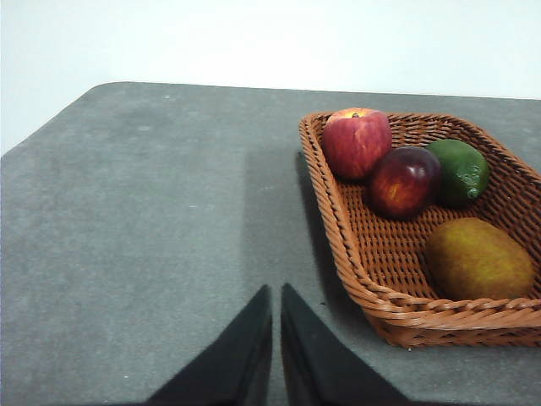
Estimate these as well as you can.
**Which is nearest the camera out of the spot at 309,66 and the spot at 323,206?
1) the spot at 309,66 2) the spot at 323,206**
2

**Which is nearest the camera out of the spot at 123,336 and the spot at 388,50?
1) the spot at 388,50 2) the spot at 123,336**
2

**I'd like the distance from the camera to the spot at 93,348.
1) 0.706 metres 2) 0.405 metres 3) 0.232 metres 4) 0.133 metres**
3

**the depth at the spot at 416,364?
1) 0.235 metres 2) 0.347 metres**
1

**From the camera, how far is the spot at 43,392?
1) 0.207 metres 2) 0.116 metres**
1

**I'm wondering how far the spot at 309,66 is from the spot at 388,50.
1) 0.140 metres 2) 0.080 metres 3) 0.246 metres 4) 0.045 metres**
1

